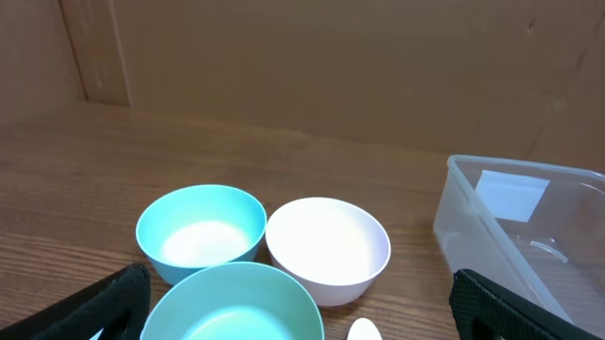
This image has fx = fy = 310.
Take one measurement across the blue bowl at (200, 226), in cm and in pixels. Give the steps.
Actual size: about 11.8 cm
Edge pixels: (141, 248), (264, 209)
Size in the image = sqrt((264 - 141)^2 + (248 - 209)^2) = 129 px
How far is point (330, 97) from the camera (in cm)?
57.9
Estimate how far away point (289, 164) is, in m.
0.498
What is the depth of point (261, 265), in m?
0.250
